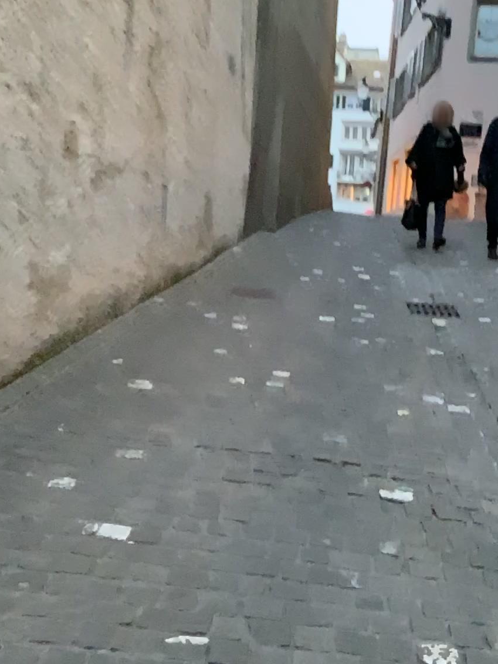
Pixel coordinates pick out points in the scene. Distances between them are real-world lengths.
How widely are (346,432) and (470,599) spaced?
133 centimetres

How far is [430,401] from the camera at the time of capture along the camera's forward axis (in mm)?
4403

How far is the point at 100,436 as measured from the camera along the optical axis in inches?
139

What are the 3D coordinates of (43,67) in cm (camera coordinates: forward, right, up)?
(405, -88, 114)

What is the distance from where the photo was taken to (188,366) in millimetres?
4555

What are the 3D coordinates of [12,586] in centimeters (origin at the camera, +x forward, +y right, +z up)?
(240, -60, -65)

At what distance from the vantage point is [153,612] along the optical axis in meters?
2.34

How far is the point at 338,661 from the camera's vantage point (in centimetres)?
220

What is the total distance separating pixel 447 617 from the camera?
2.45 m

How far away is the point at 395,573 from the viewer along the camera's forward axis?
266 centimetres

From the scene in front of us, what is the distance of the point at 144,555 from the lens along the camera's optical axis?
104 inches

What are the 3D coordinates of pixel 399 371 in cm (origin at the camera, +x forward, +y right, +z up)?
(489, 79, -20)

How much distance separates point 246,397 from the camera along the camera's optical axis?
4.15 metres
